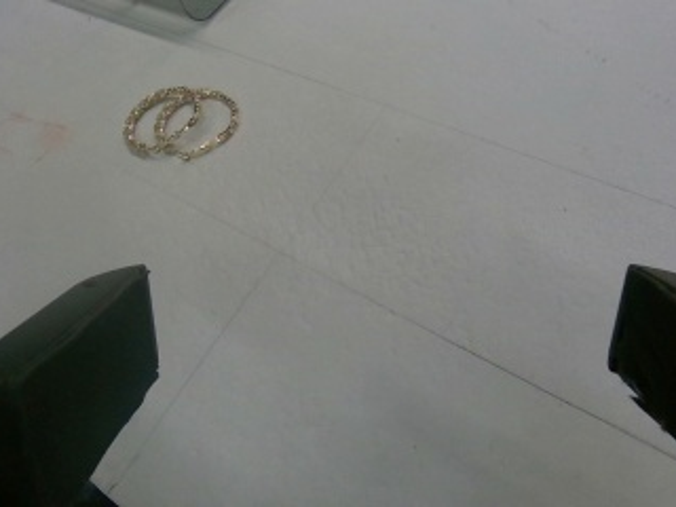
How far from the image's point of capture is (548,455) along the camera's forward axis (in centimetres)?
14.9

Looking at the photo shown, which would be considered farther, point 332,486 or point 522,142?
point 522,142

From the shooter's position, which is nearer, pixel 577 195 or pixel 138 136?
pixel 577 195

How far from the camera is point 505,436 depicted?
0.153 meters

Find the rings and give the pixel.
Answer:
(180, 123)

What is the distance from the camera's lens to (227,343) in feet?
0.597

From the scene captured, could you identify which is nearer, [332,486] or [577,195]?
[332,486]

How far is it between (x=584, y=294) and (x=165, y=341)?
0.164 metres

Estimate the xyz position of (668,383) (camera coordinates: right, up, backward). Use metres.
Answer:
(0.056, -0.022, -0.076)

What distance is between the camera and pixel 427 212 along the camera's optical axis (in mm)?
197

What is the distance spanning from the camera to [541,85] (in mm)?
220

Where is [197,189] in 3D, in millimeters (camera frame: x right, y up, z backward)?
(-67, 31, -219)

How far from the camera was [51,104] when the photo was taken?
262 mm

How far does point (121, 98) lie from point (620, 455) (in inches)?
11.13

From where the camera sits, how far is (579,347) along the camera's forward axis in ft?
0.535

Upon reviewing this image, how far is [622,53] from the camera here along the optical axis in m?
0.223

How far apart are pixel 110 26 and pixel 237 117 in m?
0.129

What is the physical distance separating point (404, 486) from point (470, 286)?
0.076 metres
